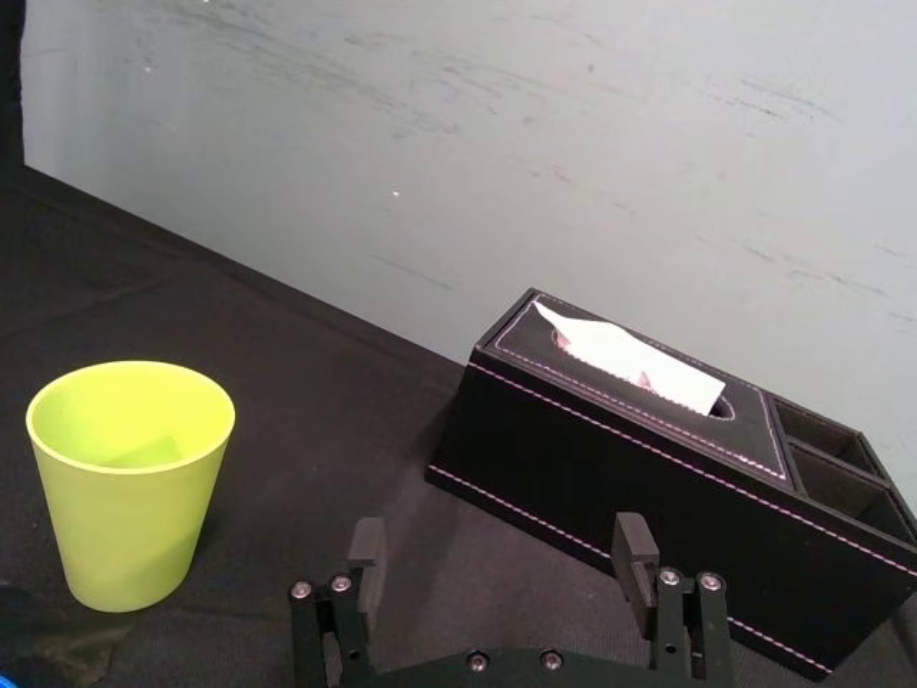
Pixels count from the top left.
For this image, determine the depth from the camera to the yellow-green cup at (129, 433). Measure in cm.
22.6 centimetres
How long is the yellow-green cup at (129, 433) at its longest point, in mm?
93 millimetres
